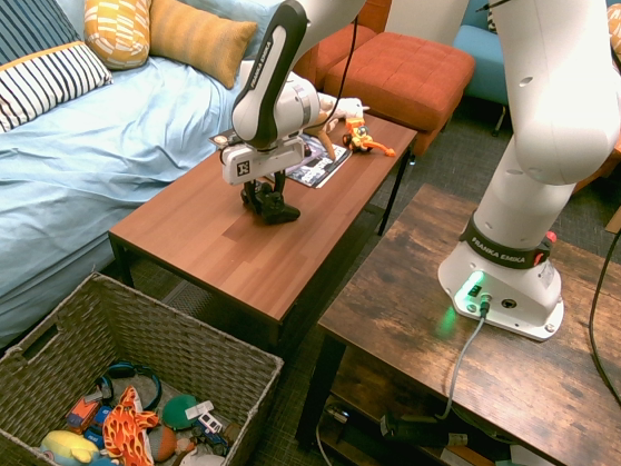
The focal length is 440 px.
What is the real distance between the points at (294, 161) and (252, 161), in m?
0.113
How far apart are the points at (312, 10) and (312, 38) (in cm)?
3.7
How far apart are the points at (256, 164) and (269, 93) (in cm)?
24.7
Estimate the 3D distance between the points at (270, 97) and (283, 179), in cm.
32.1
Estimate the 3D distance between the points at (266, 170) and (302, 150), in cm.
9.7
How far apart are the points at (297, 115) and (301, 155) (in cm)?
21.8
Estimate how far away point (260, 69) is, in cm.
71.2
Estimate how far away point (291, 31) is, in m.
0.653
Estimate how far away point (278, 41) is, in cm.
67.2
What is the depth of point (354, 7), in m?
0.649
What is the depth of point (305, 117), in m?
0.814
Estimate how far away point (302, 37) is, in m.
0.651
